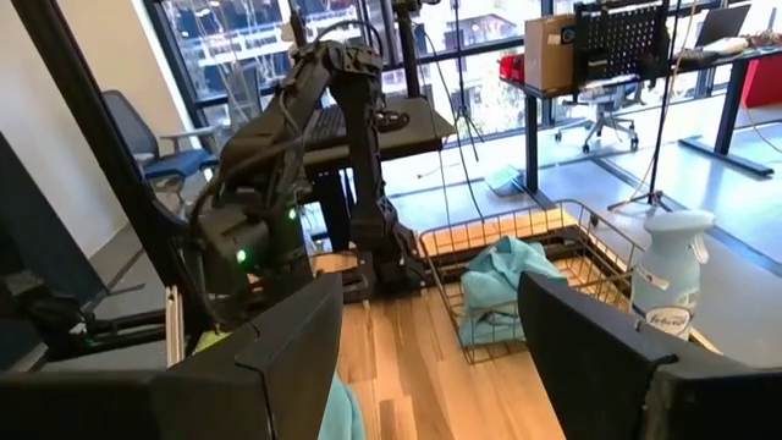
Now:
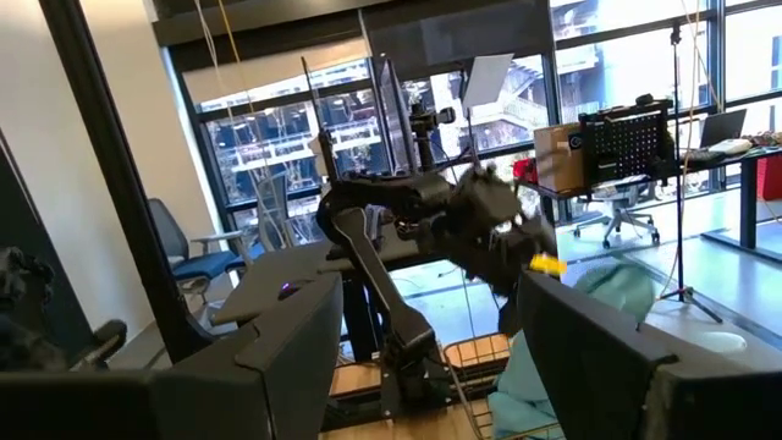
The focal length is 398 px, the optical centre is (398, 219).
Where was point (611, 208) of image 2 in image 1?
[595, 111]
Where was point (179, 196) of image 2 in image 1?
[140, 90]
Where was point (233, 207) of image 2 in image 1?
[203, 102]
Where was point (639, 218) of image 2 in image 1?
[621, 122]
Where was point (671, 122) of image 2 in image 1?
[670, 18]
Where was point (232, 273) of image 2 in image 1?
[207, 171]
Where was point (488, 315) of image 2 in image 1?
[465, 214]
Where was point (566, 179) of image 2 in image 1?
[553, 77]
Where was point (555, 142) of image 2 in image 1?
[546, 35]
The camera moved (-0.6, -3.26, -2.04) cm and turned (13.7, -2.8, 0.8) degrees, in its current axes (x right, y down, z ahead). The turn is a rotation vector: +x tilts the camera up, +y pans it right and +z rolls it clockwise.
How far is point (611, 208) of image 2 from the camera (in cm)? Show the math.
In image 1: (595, 111)
Lens distortion: small
Without the rotation = (595, 111) rotated by (-13.7, 2.8, -0.8) degrees = (611, 204)
Shift in y = 204 - 208 = -4 px, too small to triangulate
Depth ~ 358.5 cm
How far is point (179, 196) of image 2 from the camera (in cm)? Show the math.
In image 1: (140, 90)
Lens distortion: small
Without the rotation = (140, 90) rotated by (-13.7, 2.8, -0.8) degrees = (176, 195)
Shift in x = 176 - 179 = -3 px, too small to triangulate
Depth ~ 339.8 cm
